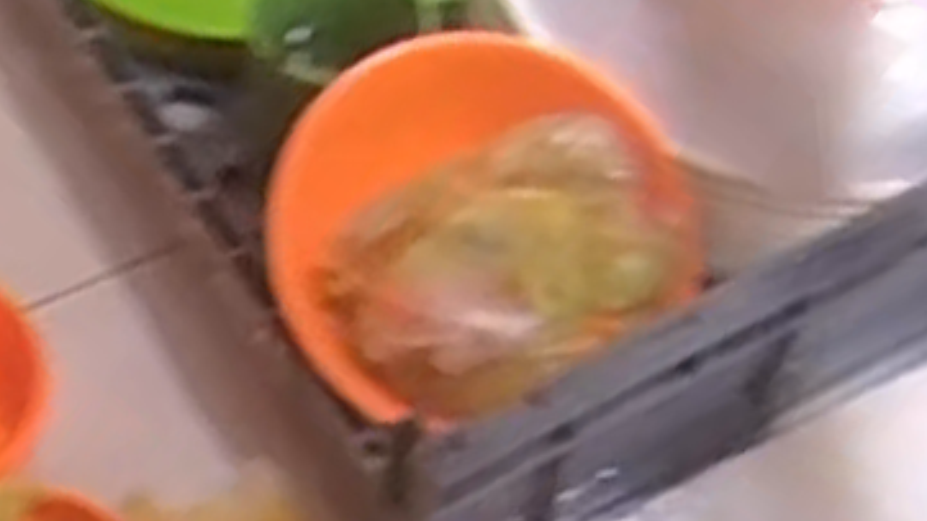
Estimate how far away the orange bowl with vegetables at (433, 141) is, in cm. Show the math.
Endpoints: (263, 225), (699, 225)
Real size ≈ 17.8 cm
Size in the image = 699 - 263 = 436 px
Focal length ≈ 1710 px
Distance = focal length · real size / size in the image = 1710 · 17.8 / 436 = 69.8 cm
